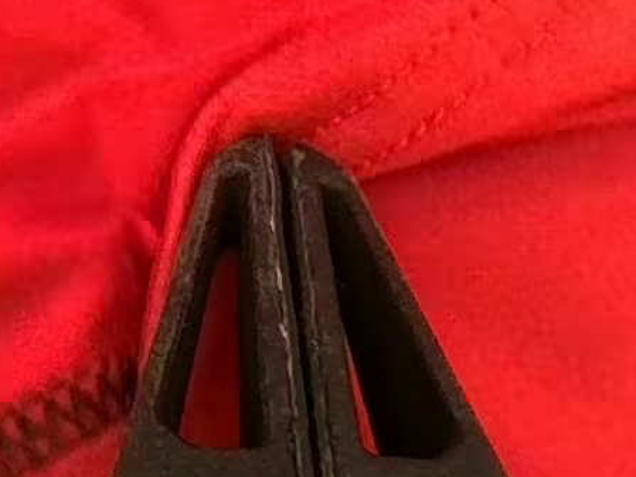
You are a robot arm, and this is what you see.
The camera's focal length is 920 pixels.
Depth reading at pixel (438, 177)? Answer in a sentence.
Pixel (438, 177) is at a depth of 0.14 m.

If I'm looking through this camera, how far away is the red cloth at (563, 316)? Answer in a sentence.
The distance from the camera to the red cloth at (563, 316) is 0.14 m.

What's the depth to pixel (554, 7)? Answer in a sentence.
Along the camera's viewing axis, pixel (554, 7) is 0.13 m out.

